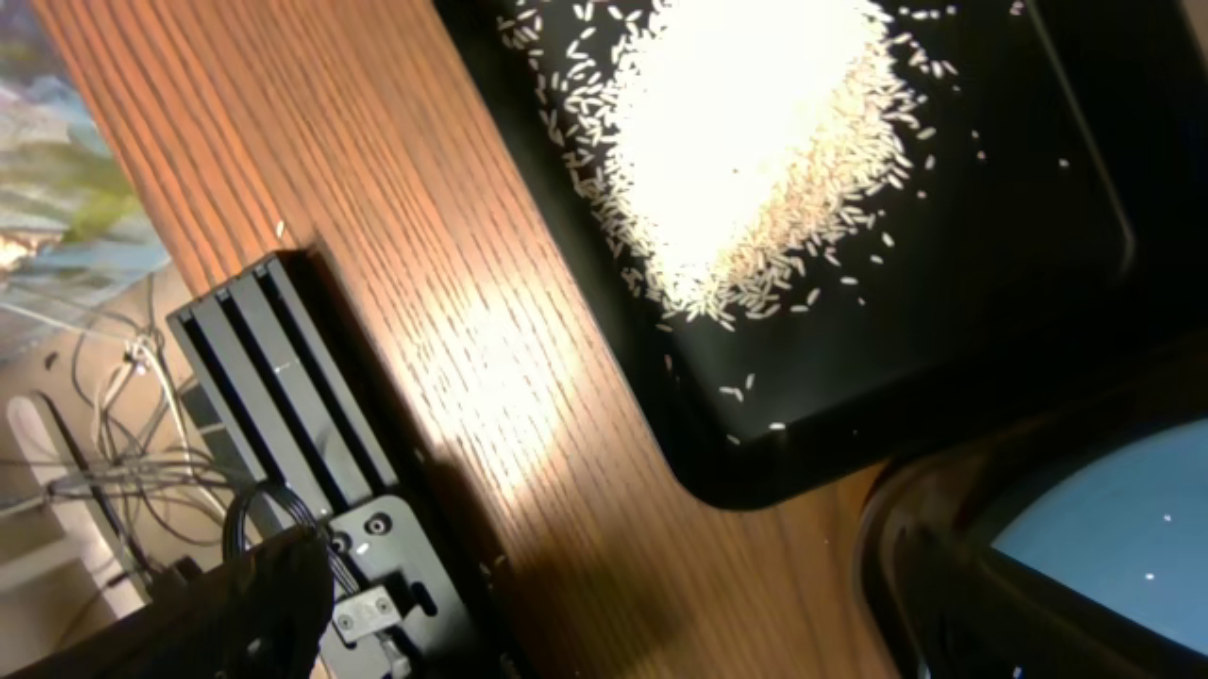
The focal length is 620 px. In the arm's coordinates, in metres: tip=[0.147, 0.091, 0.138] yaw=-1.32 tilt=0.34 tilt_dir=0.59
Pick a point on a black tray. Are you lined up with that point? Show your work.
Black tray: pixel (1005, 293)
Where the gripper would land: (646, 390)
Error right in the picture ≈ 0.127 m
Error up in the picture ≈ 0.035 m
Picture right, in the arm's axes = (cos(yaw), sin(yaw)) = (cos(-1.32), sin(-1.32)) = (0.248, -0.969)
Picture up, in the arm's axes = (-sin(yaw), cos(yaw)) = (0.969, 0.248)
Move = error right * picture right + error up * picture up = 0.127 * (0.248, -0.969) + 0.035 * (0.969, 0.248) = (0.065, -0.114) m
New position = tip + move = (0.147, 0.091) + (0.065, -0.114) = (0.212, -0.023) m
Distance to move = sqrt(0.065^2 + (-0.114)^2) = 0.131 m
Lined up (within 0.02 m)? 0.131 >= 0.02, so no
